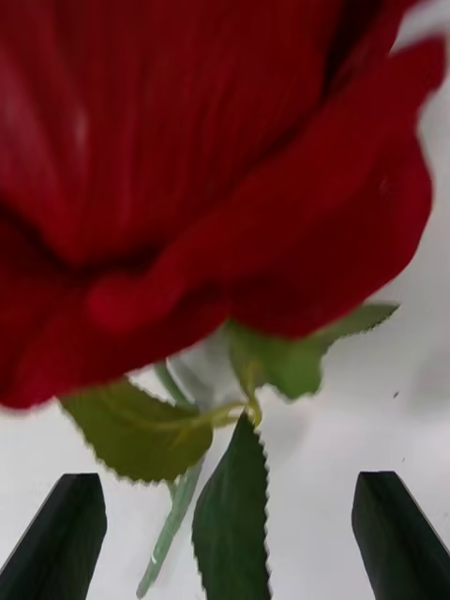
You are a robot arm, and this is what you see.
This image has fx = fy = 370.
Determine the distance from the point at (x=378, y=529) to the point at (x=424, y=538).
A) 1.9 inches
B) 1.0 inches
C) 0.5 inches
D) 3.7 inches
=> C
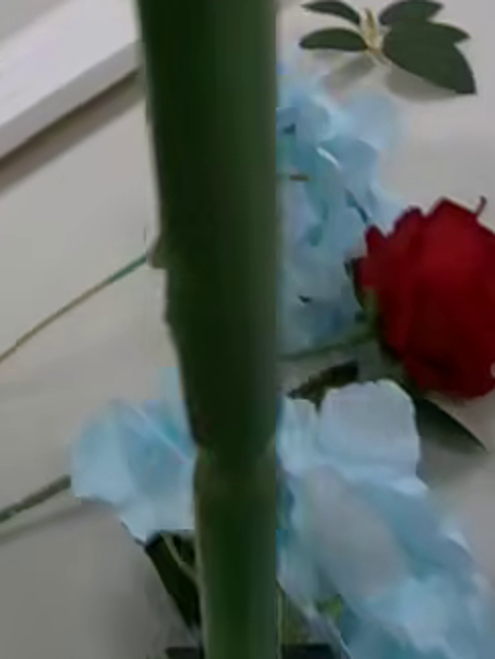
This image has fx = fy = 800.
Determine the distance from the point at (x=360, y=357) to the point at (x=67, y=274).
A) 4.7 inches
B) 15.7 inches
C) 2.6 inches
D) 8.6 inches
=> D
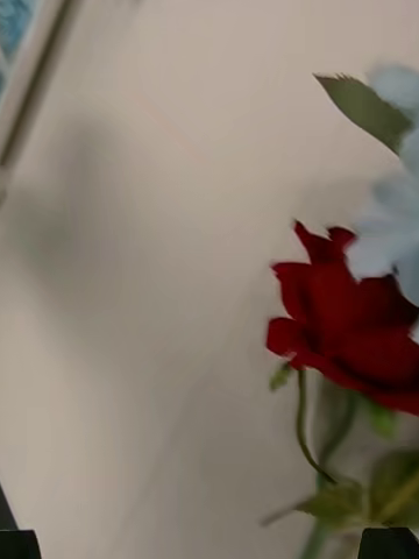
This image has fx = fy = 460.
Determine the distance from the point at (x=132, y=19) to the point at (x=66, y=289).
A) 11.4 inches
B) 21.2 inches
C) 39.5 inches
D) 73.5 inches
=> A
